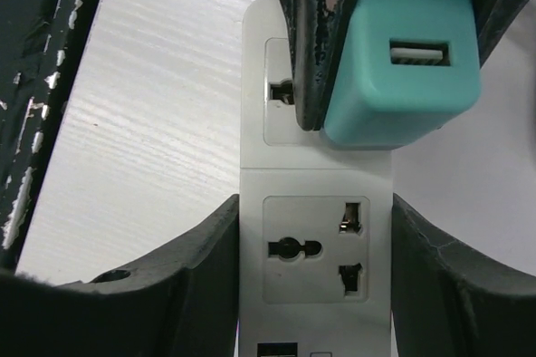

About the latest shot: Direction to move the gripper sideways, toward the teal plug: right.
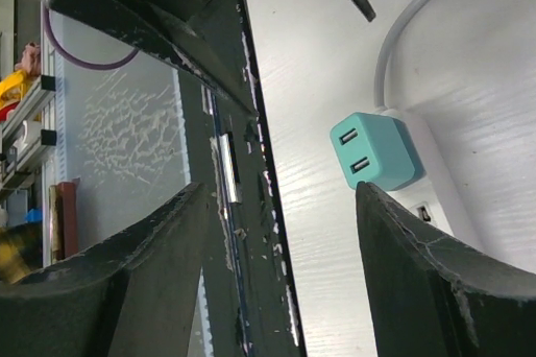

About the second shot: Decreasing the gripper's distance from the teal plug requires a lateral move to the right.
